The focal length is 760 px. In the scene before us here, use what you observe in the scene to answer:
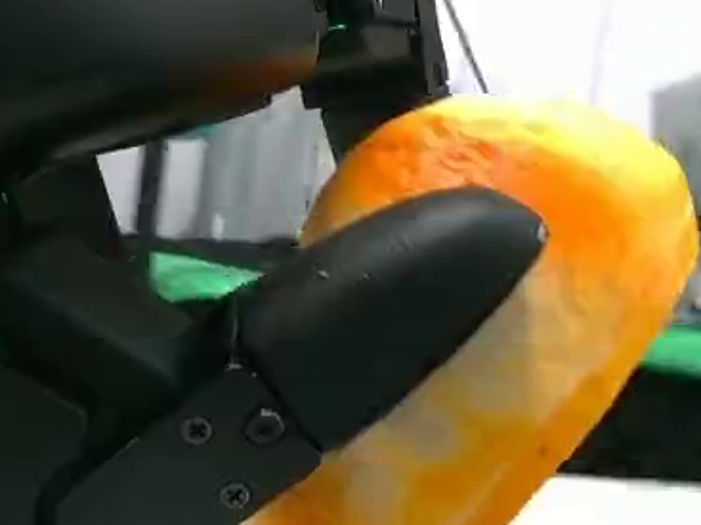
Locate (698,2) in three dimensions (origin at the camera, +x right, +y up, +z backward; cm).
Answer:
(94.2, 70.7, -206.7)

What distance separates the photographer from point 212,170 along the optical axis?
1586mm

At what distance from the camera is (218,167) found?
5.227ft

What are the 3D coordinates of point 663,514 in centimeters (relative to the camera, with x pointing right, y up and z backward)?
(19.2, -15.6, -46.2)

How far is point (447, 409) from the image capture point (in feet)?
0.324

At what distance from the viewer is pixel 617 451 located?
0.779 metres

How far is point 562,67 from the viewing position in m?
2.047

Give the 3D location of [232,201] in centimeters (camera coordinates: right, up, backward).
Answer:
(-25.3, 13.1, -161.1)

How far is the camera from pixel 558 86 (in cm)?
205.1

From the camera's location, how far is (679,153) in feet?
4.819

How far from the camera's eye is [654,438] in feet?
2.540

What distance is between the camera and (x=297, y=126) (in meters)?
1.708
